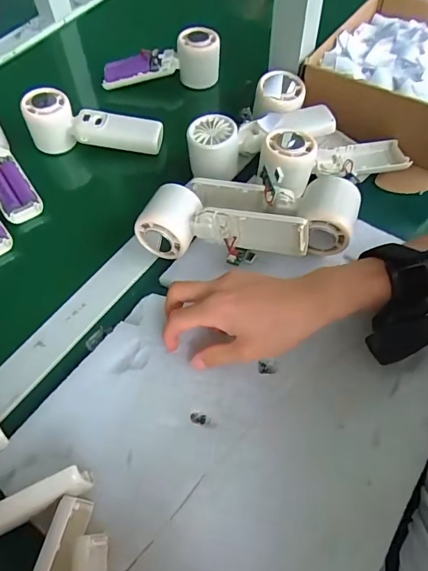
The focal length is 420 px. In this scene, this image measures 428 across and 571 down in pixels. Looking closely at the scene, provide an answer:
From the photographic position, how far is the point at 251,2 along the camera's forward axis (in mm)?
828

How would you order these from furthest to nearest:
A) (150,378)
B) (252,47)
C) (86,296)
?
(252,47), (86,296), (150,378)

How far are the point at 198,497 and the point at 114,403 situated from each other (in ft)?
0.337

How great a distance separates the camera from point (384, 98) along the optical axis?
46.8 centimetres

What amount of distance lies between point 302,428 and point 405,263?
6.00 inches

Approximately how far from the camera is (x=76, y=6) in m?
0.746

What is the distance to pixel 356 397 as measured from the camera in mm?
341

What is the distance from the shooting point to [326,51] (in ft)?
1.712

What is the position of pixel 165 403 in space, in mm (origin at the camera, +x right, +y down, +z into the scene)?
(-42, 101, 344)

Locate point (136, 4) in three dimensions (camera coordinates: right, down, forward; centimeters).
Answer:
(-14.4, -51.3, 81.7)

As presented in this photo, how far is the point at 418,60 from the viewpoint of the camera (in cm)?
50.1

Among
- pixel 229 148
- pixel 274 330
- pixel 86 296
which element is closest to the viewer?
pixel 274 330

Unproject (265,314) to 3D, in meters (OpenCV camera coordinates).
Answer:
(0.040, 0.024, 0.322)

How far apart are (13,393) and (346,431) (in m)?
0.288

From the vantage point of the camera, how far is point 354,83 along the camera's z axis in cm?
47.8

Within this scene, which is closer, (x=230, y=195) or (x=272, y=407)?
(x=272, y=407)

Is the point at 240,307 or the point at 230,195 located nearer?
the point at 240,307

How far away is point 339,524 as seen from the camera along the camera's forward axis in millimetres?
292

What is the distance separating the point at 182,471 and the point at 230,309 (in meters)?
0.131

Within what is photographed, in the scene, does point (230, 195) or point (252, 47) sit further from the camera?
point (252, 47)

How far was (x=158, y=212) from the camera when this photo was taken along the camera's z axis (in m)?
0.412

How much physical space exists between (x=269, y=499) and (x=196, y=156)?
0.351m

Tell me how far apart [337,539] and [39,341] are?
303mm
